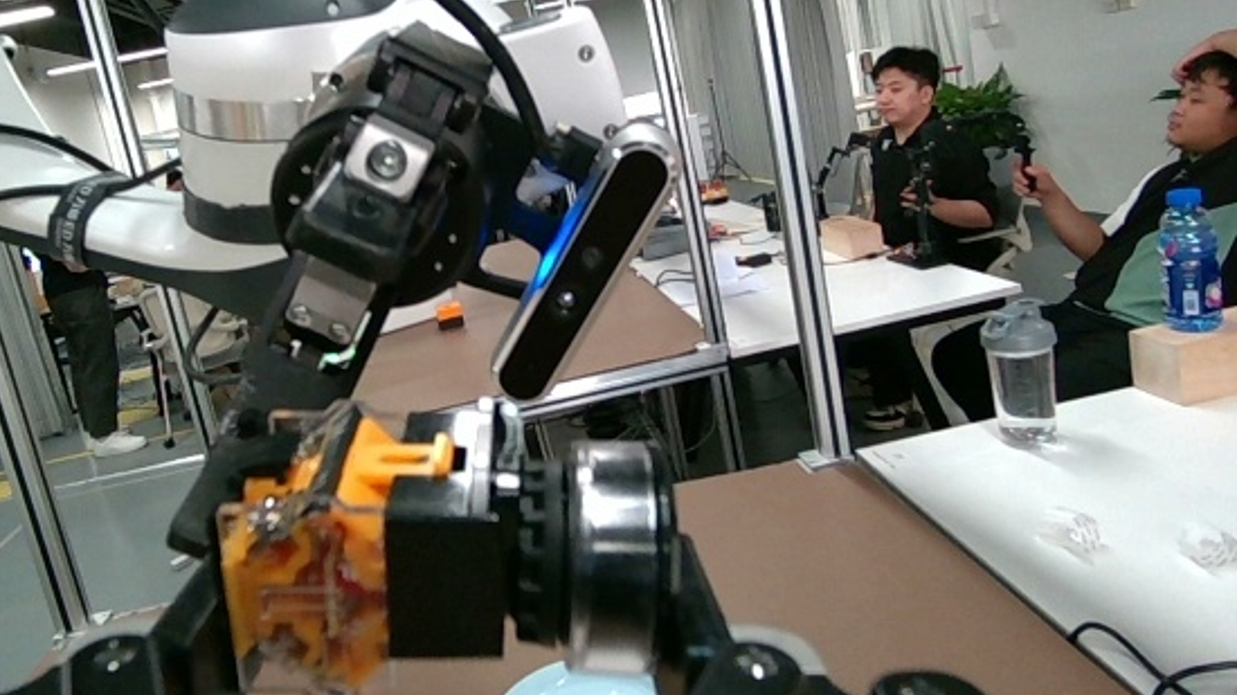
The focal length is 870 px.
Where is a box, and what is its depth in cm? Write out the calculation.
Pixel: (1179, 365)
Opposite edges: (1181, 332), (1194, 402)
Size in pixels = sqrt((1194 - 1181)^2 + (402 - 332)^2) = 71 px
True size ≈ 10.3 cm
Distance = focal length * true size / size in pixels = 870 * 10.3 / 71 = 126.2 cm
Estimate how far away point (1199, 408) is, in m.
1.236
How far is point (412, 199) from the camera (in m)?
0.240
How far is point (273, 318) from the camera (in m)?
0.288
